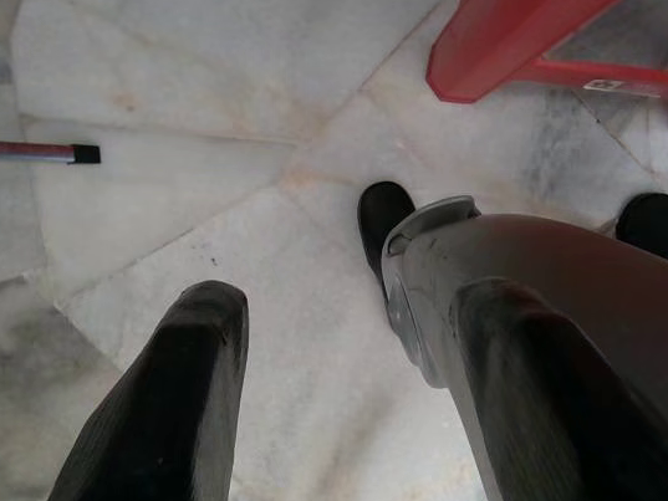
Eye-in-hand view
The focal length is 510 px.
Q1. Find the depth of the spot at (139, 30). In m, please. Roughly is fine.
A1. 0.60 m

Q2. Estimate depth: the spot at (570, 152). In m, please. Roughly is fine.
A2. 0.61 m

Q3. If I'm looking through this camera, how far away is the spot at (93, 388) (m)? Roughly is fine.
A3. 0.66 m

Q4. Find the real distance, not the image one, between the spot at (139, 30) and the spot at (570, 152). In m, please. Roughly is fine.
A4. 0.53 m

Q5. Say how far the spot at (603, 46) is from the spot at (279, 349). In m, please. Roughly is fine.
A5. 0.53 m

Q6. How far off is the spot at (319, 244) from the spot at (306, 460) (m)? Roughly is fine.
A6. 0.29 m

Q7. Find the depth of the spot at (279, 349). In m, please. Roughly is fine.
A7. 0.65 m

